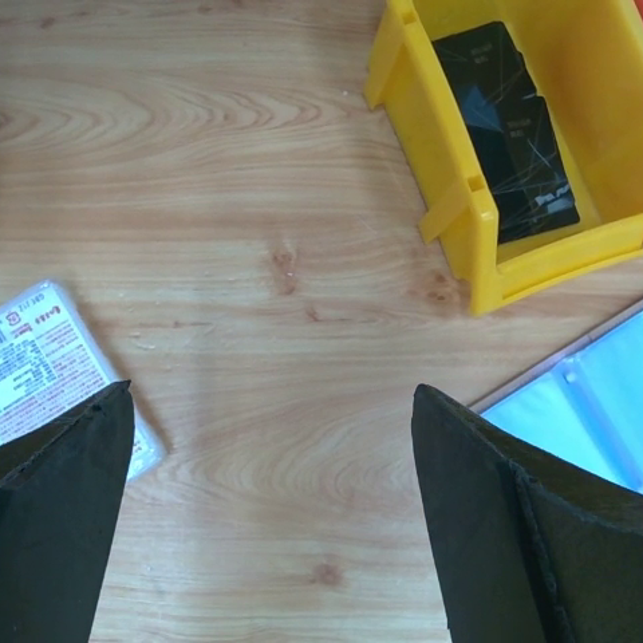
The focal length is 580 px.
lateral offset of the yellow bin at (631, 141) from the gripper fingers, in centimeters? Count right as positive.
+18.8
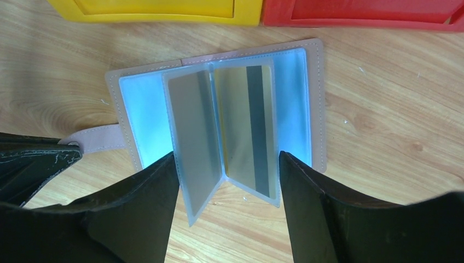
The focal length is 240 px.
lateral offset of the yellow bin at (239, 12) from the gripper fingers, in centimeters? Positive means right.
+1.1
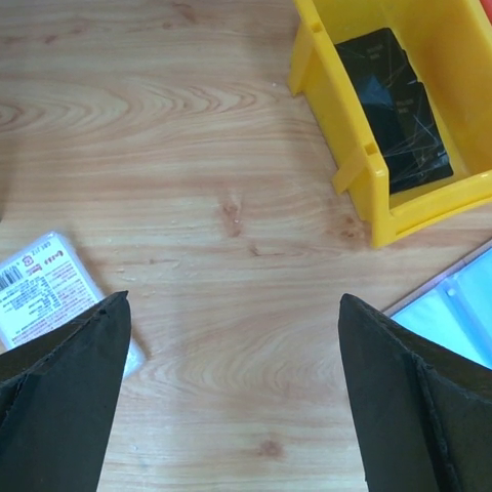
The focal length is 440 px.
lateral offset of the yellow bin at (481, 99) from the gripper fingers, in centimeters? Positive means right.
+17.3
